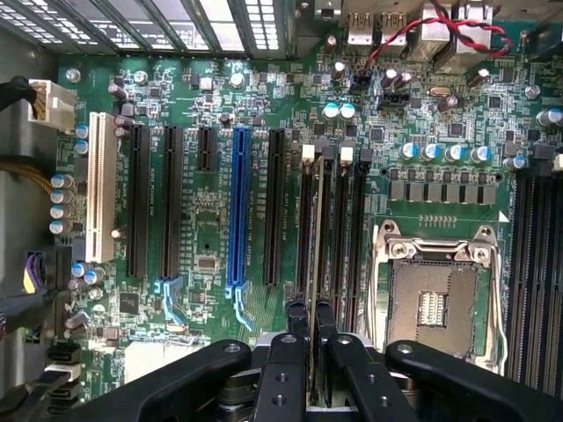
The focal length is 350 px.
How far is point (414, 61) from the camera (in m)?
0.199
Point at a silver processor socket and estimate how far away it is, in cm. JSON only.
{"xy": [435, 303], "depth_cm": 20.2}
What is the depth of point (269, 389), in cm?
8.1
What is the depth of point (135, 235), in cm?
20.0
